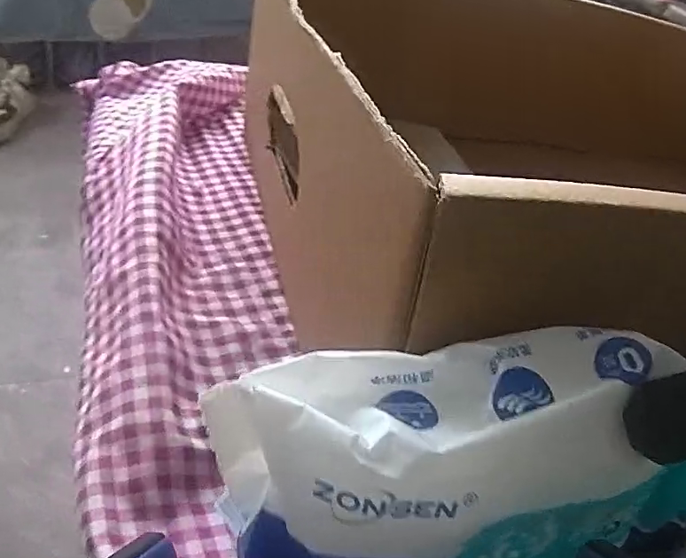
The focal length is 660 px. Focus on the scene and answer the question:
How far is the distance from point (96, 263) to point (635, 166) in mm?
364

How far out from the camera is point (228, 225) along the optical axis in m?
0.31

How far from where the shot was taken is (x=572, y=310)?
151 mm

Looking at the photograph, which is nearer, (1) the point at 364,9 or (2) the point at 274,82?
(2) the point at 274,82

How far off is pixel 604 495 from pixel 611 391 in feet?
0.08

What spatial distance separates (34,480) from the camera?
0.69 meters

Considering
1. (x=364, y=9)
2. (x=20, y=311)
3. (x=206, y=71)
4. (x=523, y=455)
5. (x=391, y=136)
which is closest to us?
(x=523, y=455)

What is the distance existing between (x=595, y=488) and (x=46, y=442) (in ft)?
2.46

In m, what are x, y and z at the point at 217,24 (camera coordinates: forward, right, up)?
(1.605, -0.321, 0.658)

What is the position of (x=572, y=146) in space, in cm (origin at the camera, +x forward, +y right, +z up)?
(44.0, 15.7, 9.6)

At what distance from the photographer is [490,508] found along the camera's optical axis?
118mm

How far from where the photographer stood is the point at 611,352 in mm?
136

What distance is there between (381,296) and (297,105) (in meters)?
0.10

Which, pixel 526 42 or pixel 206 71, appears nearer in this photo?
pixel 526 42

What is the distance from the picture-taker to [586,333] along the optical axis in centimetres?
14.0

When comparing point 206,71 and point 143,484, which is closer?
point 143,484

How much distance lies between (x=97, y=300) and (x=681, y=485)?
0.712 feet

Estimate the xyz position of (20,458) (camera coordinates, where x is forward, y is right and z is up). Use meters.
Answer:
(0.713, -0.390, -0.200)

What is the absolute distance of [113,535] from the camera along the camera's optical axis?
0.17 meters

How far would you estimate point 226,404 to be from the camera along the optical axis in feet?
0.39

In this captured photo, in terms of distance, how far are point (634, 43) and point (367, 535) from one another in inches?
15.95

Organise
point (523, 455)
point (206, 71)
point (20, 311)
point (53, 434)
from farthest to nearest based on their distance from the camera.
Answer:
point (20, 311), point (53, 434), point (206, 71), point (523, 455)

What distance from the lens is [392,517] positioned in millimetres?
112
